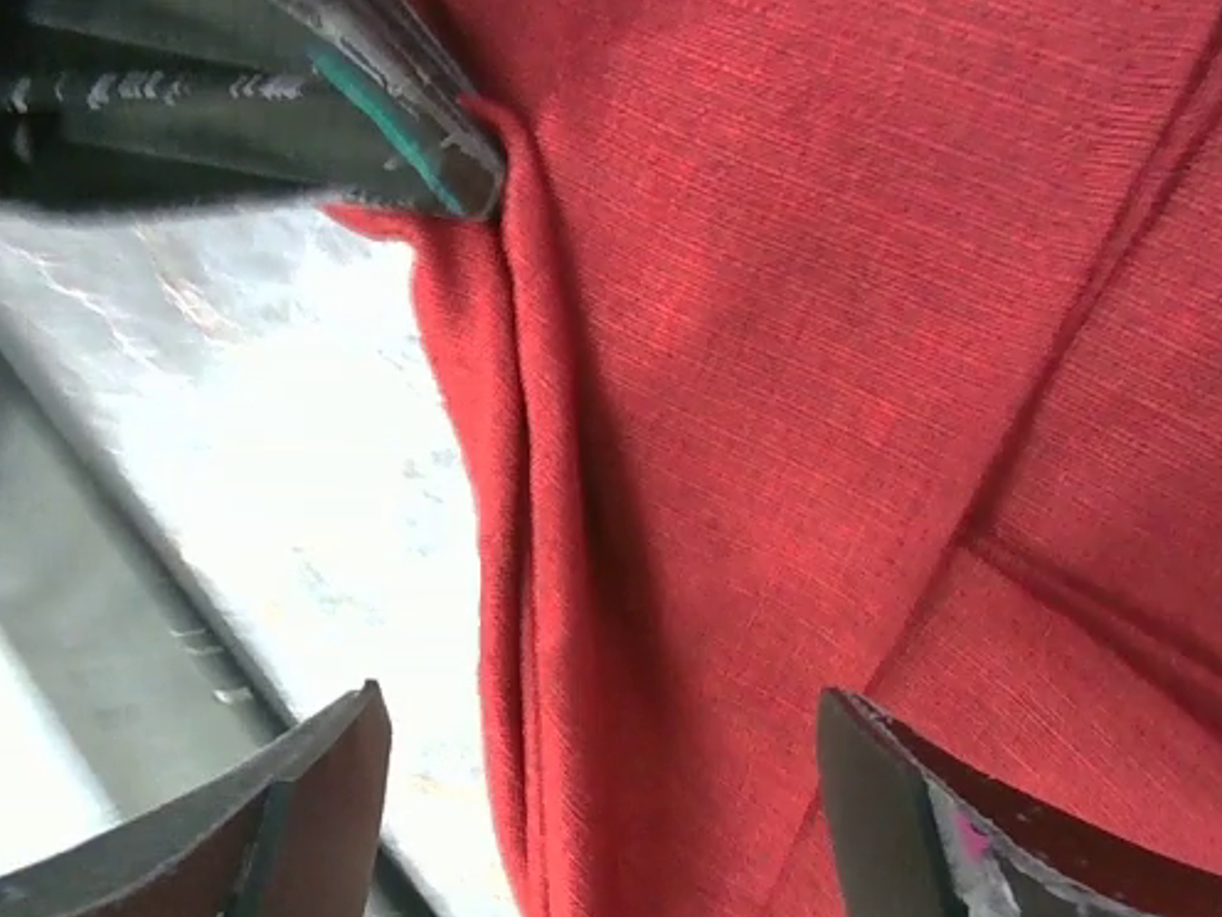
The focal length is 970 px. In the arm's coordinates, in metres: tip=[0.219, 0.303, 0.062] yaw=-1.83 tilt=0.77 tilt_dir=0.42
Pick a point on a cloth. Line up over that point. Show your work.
Cloth: pixel (922, 348)
Going straight down, the gripper lands at: (725, 628)
Offset right in the picture ≈ 0.032 m
Offset up in the picture ≈ 0.053 m
Picture right, in the arm's axes = (cos(yaw), sin(yaw)) = (cos(-1.83), sin(-1.83)) = (-0.256, -0.967)
Picture up, in the arm's axes = (-sin(yaw), cos(yaw)) = (0.967, -0.256)
Move = offset right × picture right + offset up × picture up = 0.032 × (-0.256, -0.967) + 0.053 × (0.967, -0.256) = (0.043, -0.045) m
Target = tip + move = (0.219, 0.303) + (0.043, -0.045) = (0.262, 0.258) m
Length of the move = √(0.043² + (-0.045)²) = 0.062 m
Lined up before the move (within 0.02 m)? 0.062 ≥ 0.02, so no
